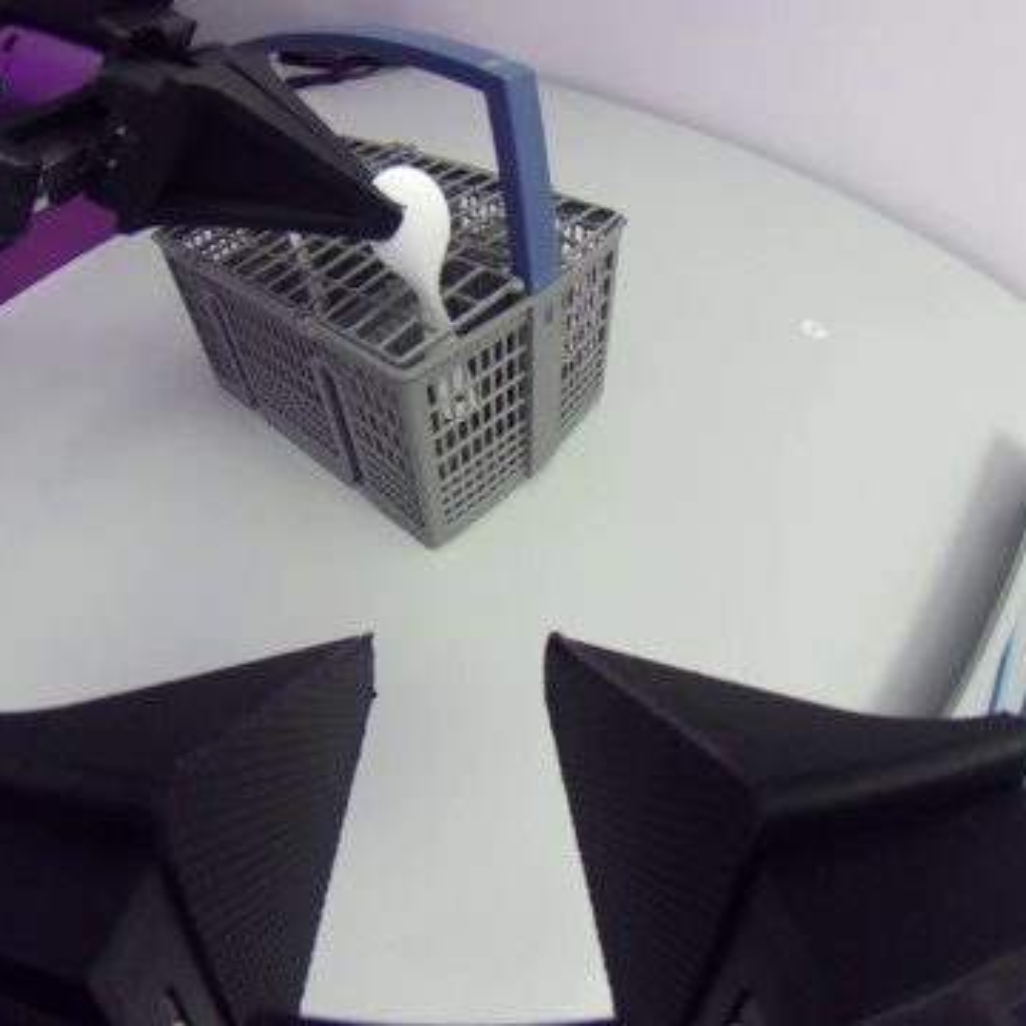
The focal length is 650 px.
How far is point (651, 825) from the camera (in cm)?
6.1
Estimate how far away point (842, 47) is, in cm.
45.5
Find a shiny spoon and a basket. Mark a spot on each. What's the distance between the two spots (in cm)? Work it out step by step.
Shiny spoon: pixel (411, 220), depth ≈ 19.3 cm
Basket: pixel (440, 400), depth ≈ 24.7 cm
Difference across the image ≈ 5.2 cm
Depth difference = 24.7 − 19.3 = 5.4 cm
Distance = √(difference across the image² + depth difference²) = √(5.2² + 5.4²) = 7.5 cm
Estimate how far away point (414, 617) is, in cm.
29.5
